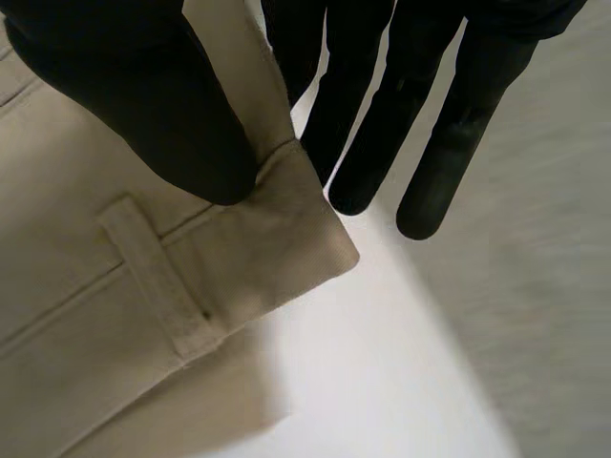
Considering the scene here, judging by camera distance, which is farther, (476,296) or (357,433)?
(476,296)

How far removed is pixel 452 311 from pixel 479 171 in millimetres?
230

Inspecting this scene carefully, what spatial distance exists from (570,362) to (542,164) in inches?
11.58

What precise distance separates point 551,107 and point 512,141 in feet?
0.212

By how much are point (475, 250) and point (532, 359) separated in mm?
187

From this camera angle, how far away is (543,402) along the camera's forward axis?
1.881ft

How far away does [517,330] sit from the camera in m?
0.580

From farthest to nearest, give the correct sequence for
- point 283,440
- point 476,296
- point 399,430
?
point 476,296 > point 399,430 > point 283,440

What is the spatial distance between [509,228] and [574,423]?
0.306 meters

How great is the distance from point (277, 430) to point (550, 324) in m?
0.459

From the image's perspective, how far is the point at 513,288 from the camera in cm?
57.5

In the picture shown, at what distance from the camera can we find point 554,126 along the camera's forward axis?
0.523 metres

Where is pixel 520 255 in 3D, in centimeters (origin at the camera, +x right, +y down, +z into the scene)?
(33.0, 4.4, 56.3)

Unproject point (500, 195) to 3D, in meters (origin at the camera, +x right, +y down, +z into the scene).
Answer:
(0.299, -0.046, 0.564)

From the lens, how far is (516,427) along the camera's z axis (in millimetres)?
596

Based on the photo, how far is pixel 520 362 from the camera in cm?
58.4

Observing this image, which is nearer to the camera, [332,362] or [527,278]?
[332,362]

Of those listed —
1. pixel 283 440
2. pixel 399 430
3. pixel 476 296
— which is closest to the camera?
pixel 283 440

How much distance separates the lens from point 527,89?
0.533 meters

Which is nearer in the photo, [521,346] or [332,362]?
[332,362]

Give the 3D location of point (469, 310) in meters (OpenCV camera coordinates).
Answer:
(0.270, 0.137, 0.606)

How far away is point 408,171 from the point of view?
627mm

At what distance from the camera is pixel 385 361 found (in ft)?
1.604
